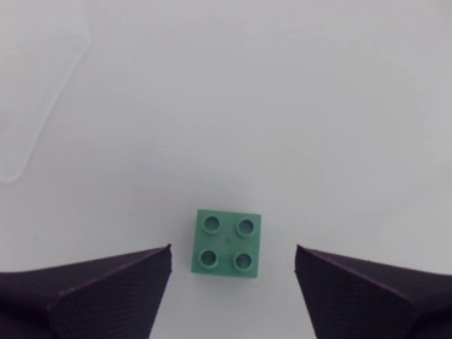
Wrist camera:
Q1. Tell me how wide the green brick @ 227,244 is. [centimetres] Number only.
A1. 3.2

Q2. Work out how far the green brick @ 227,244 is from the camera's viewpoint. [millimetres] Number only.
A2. 129

